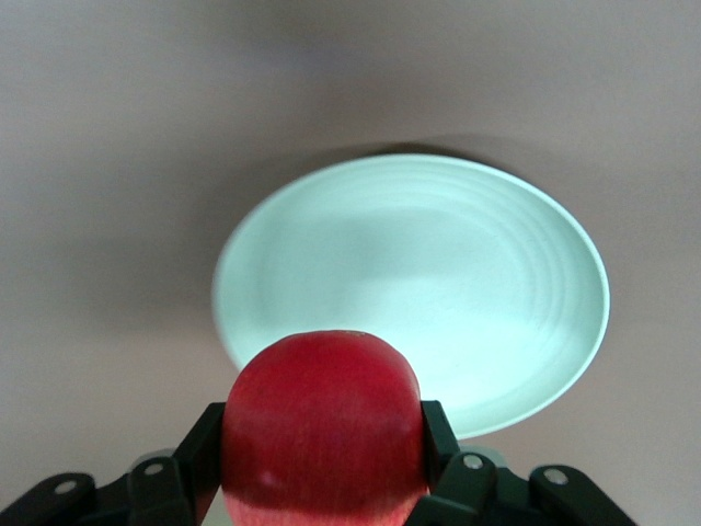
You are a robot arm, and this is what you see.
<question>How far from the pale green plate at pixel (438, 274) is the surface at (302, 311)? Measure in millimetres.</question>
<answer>It comes to 89 millimetres.</answer>
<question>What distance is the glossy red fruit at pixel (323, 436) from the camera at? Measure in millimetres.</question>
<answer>I'd say 118 millimetres.</answer>
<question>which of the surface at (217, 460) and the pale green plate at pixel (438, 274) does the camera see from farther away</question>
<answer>The pale green plate at pixel (438, 274), I'd say.</answer>
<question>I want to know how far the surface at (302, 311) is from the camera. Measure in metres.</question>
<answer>It's about 0.273 metres away.</answer>
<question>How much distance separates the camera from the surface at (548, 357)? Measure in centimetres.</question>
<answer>The depth is 26.8 centimetres.</answer>
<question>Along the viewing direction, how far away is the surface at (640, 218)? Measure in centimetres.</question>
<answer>That's 22.2 centimetres.</answer>
